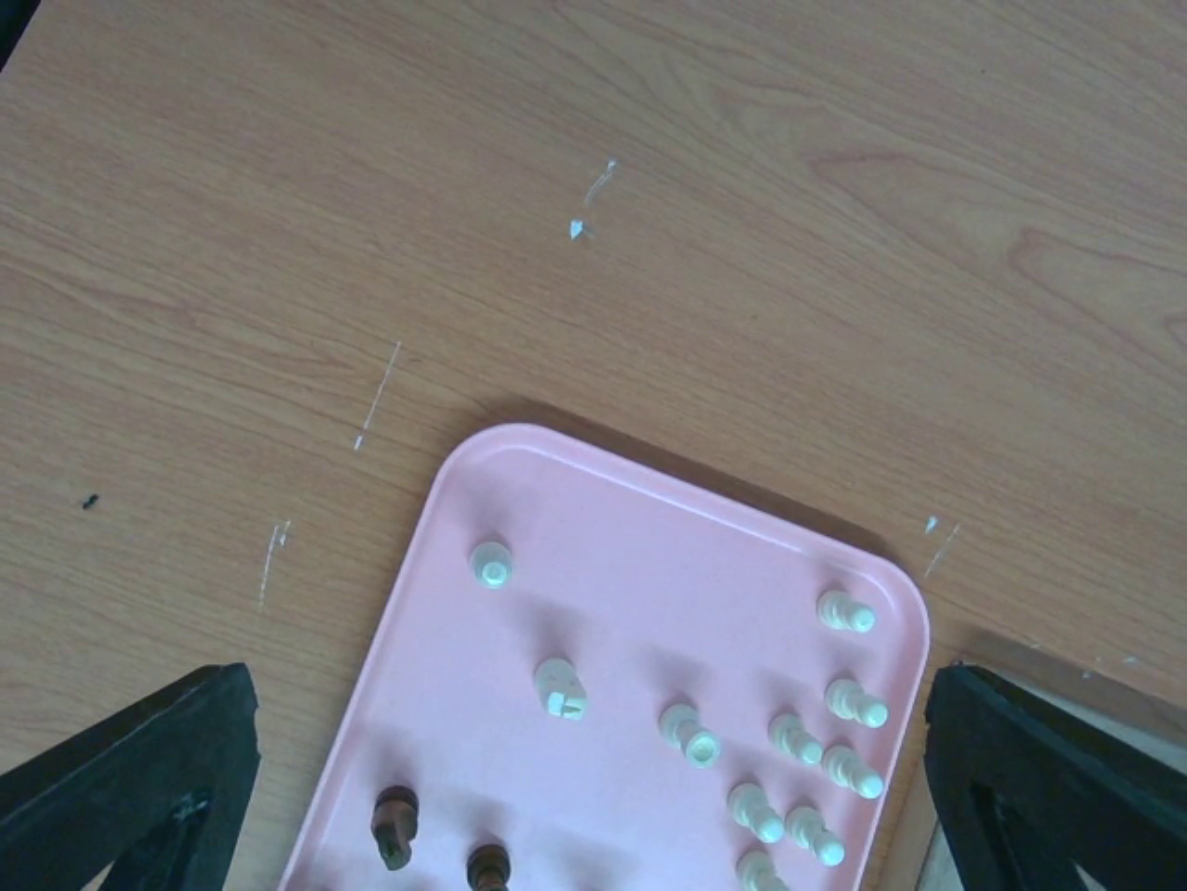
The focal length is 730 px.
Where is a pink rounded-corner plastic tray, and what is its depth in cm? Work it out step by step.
Pixel: (677, 594)
Opposite edges: (374, 643), (873, 833)
Apparent span = sqrt((873 - 374)**2 + (833 - 643)**2) = 534 px
Real span ~ 21.9 cm
Depth = focal length * real span / apparent span = 730 * 21.9 / 534 = 29.9 cm
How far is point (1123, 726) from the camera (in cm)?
33.9
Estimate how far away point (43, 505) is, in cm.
26.5
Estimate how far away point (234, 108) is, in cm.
28.6
